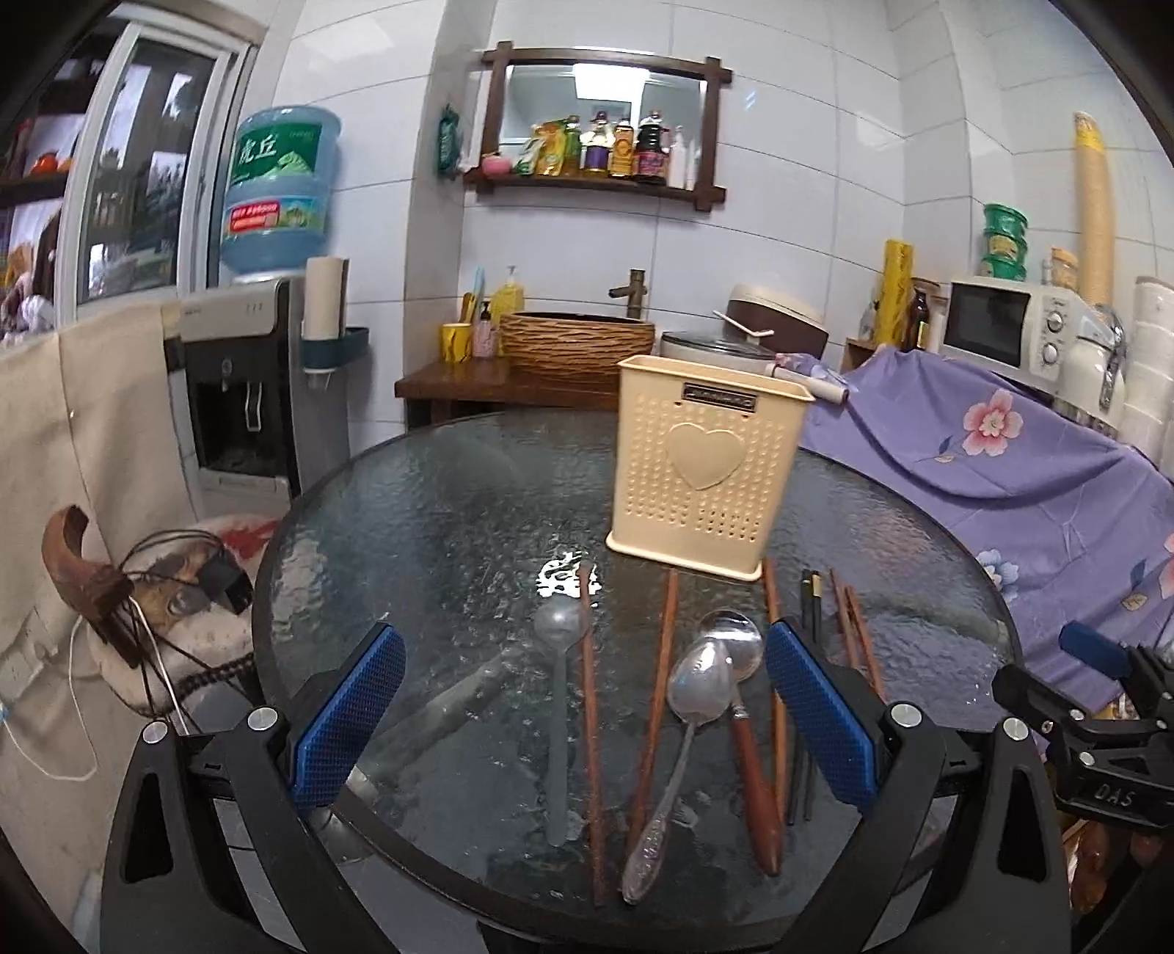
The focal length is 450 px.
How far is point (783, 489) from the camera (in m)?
0.31
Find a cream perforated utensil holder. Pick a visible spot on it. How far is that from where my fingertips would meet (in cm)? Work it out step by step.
Where the fingertips would meet: pixel (585, 610), depth: about 13.1 cm
Cream perforated utensil holder: pixel (706, 439), depth: about 31.5 cm
Ahead = object depth - fingertip depth = 31.5 - 13.1 = 18.4 cm
Right of the fingertips: about 8.7 cm
Down from the fingertips: about -7.4 cm
Distance = sqrt(ahead^2 + right^2 + down^2) = sqrt(18.4^2 + 8.7^2 + (-7.4)^2) = 21.7 cm
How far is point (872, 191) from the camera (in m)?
1.05
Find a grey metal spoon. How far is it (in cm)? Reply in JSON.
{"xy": [703, 677], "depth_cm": 23.2}
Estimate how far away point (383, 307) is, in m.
0.92
